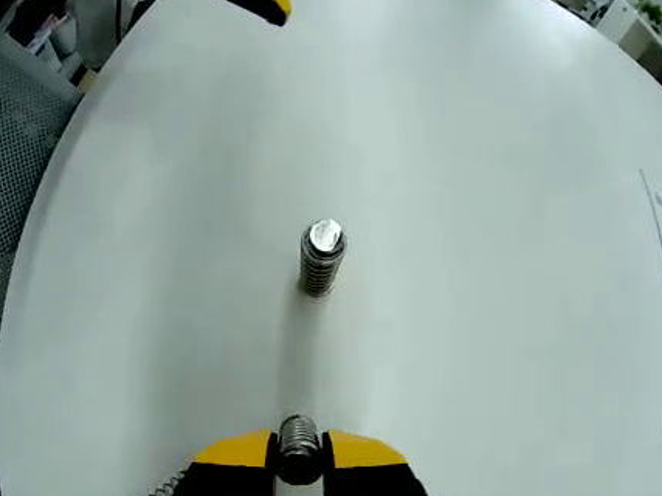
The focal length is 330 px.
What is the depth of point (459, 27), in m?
0.233
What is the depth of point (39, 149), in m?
0.186
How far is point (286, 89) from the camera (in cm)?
19.7
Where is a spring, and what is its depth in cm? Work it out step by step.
Position in the image: (324, 241)
Endpoints: (300, 250), (340, 264)
Apparent size = sqrt((340 - 300)**2 + (264 - 250)**2) = 42 px
Actual size ~ 1.4 cm
Distance = focal length * actual size / apparent size = 330 * 1.4 / 42 = 11.0 cm
